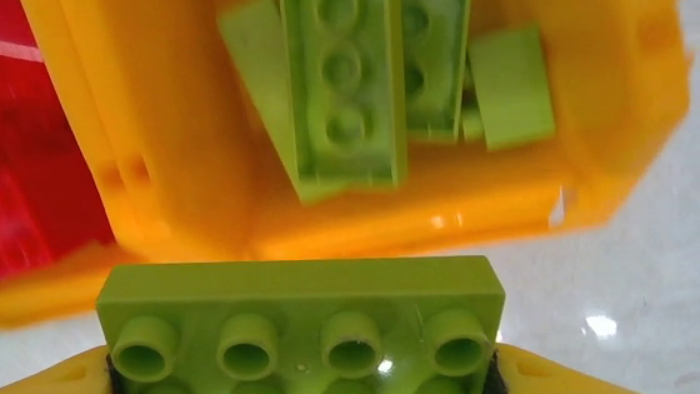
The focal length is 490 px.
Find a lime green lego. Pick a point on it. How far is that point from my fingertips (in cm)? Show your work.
Where the fingertips would meet: at (302, 377), depth ≈ 9.3 cm
Lime green lego: at (348, 347), depth ≈ 8.2 cm
Forward = object depth - fingertip depth = 8.2 - 9.3 = -1.1 cm
Right of the fingertips ≈ 0.8 cm
Down from the fingertips ≈ -0.9 cm
Total distance = √(forward² + right² + down²) = √((-1.1)² + 0.8² + (-0.9)²) = 1.6 cm
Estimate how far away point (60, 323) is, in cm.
24.5
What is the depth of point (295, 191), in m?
0.174
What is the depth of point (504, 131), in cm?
14.3
